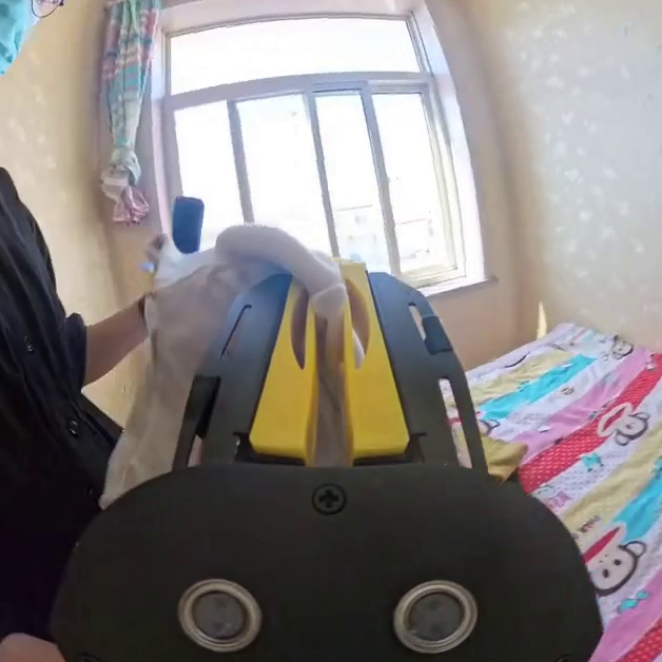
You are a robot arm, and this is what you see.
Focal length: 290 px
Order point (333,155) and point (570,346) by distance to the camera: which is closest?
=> Point (570,346)
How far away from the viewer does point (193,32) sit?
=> 1.26 meters
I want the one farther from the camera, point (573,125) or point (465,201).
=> Point (465,201)
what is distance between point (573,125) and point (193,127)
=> 2.36 meters
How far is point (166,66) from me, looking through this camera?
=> 1.31 meters
